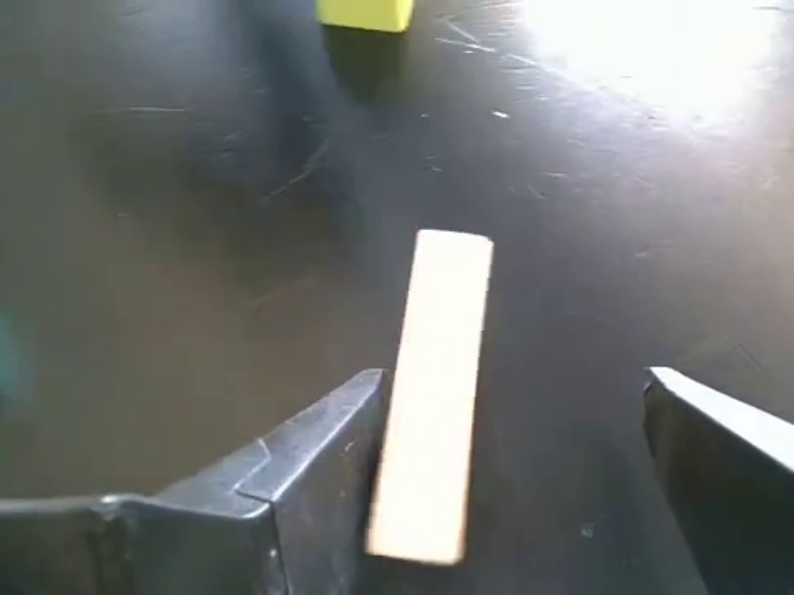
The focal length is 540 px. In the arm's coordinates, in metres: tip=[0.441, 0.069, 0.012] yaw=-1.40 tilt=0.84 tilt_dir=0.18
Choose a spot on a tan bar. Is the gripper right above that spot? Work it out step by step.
Tan bar: at (434, 389)
Spot straight below the gripper: (517, 411)
Offset right in the image ≈ -0.016 m
Offset up in the image ≈ -0.004 m
Image right, in the arm's axes = (cos(yaw), sin(yaw)) = (cos(-1.40), sin(-1.40)) = (0.170, -0.985)
Image up, in the arm's axes = (-sin(yaw), cos(yaw)) = (0.985, 0.170)
Move = offset right × image right + offset up × image up = -0.016 × (0.170, -0.985) + (-0.004) × (0.985, 0.170) = (-0.007, 0.015) m
Goal = tip + move = (0.441, 0.069) + (-0.007, 0.015) = (0.434, 0.084) m
Distance to move = √((-0.007)² + 0.015²) = 0.017 m
Lined up (within 0.02 m)? 0.017 < 0.02, so yes
